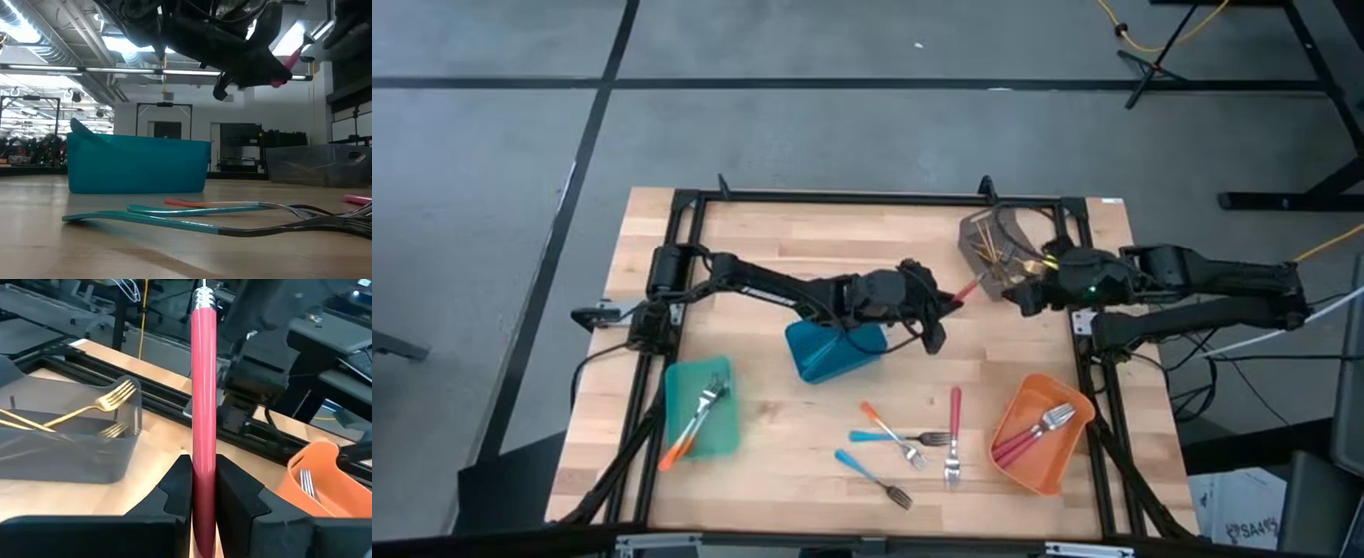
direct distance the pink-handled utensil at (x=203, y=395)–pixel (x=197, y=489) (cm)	3.4
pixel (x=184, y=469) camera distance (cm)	8.7
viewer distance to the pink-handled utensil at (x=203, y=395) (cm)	9.1
